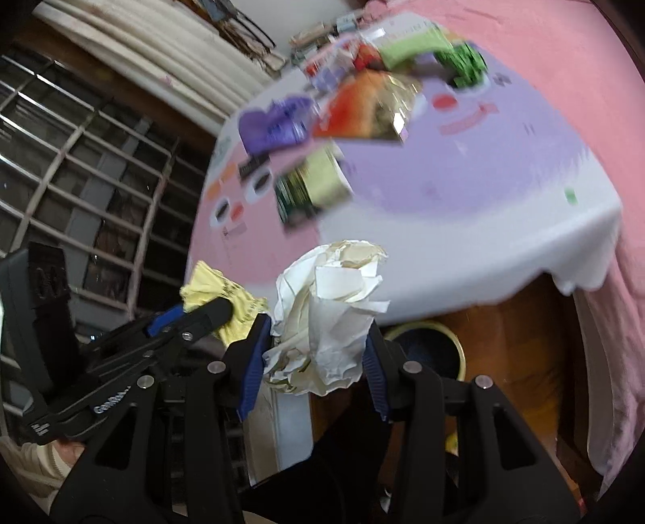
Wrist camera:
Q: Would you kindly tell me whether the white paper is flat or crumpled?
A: The white paper is crumpled.
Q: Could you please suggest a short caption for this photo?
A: Robot gripper holding crumpled paper
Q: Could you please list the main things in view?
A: In view are a black gripper holding white paper, a table with a colourful cloth, assorted wrappers, a small container, pink fabric, a metal grille and a wooden floor.
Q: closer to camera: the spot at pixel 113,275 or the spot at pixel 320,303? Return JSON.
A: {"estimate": "spot at pixel 320,303"}
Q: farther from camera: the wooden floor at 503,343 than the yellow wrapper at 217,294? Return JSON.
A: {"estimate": true}
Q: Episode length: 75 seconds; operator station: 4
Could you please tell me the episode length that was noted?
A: The episode length noted is 75 seconds.
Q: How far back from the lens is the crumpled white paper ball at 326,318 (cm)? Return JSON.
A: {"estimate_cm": 10.2}
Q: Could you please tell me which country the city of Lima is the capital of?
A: Lima is the capital of Peru.
